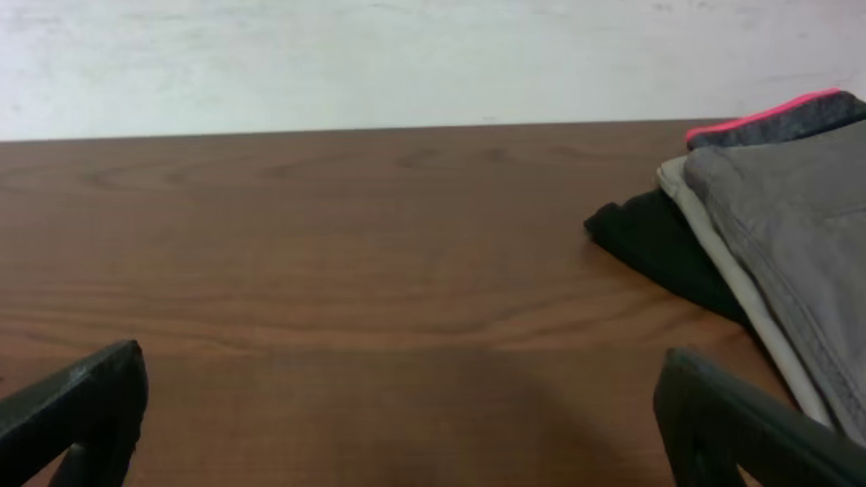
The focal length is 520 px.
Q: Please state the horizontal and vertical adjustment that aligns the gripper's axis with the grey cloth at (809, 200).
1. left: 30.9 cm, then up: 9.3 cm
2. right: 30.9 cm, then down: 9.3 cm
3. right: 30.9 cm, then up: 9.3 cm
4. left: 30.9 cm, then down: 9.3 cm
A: 2
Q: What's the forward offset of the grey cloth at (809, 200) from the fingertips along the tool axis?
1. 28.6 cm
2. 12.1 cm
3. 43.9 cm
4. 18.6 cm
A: 1
